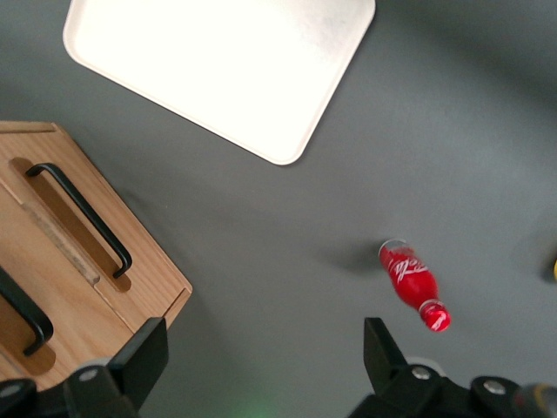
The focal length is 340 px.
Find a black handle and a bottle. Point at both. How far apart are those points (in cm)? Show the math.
Black handle: at (61, 178), depth ≈ 40.6 cm
Bottle: at (414, 283), depth ≈ 41.1 cm
Difference across the image ≈ 45.2 cm
Depth difference = 41.1 - 40.6 = 0.5 cm
Straight-line distance = √(difference across the image² + depth difference²) = √(45.2² + 0.5²) = 45.2 cm
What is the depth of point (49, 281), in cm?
35.3
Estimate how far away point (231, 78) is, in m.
0.486
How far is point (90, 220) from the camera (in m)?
0.413
